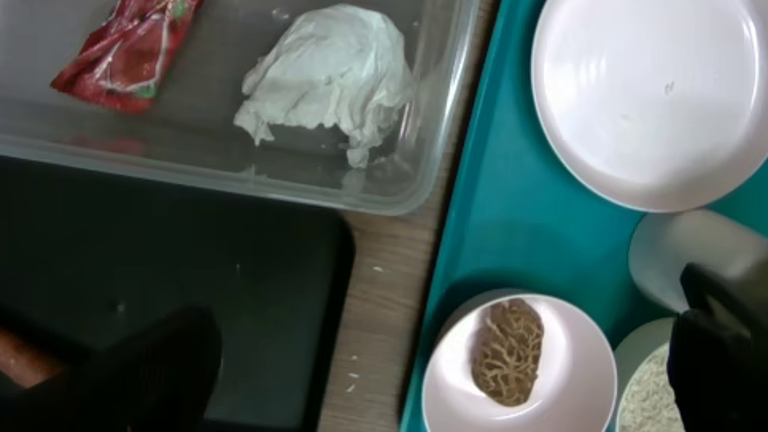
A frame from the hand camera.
- how should u move the fingers to reach the carrot at (x=19, y=359) (side, height, depth)
Roughly is fine.
- left by 25cm, down by 17cm, forward by 14cm
- Tool tip moves 10cm along its heading. Still short of the white plate at (x=665, y=67) afterwards? Reply YES or NO.
- YES
- how far ahead along the gripper direction is the white bowl at (x=570, y=405)
Roughly is fine.
- about 16cm
- With 16cm more along my pointing direction, would I still be short of the red wrapper at (x=115, y=73)? Reply YES or NO.
- YES
- How far do I need to slide sideways to line up with the white bowl at (x=570, y=405)? Roughly is fine.
- right by 8cm
- My hand camera: how far up or down to the white bowl at (x=570, y=405) from my aim? Roughly is fine.
- down by 23cm
- is the white plate at (x=665, y=67) left of the jaws
Reply YES or NO.
- NO
- The red wrapper at (x=115, y=73) on the left side of the tool? Reply YES or NO.
- YES
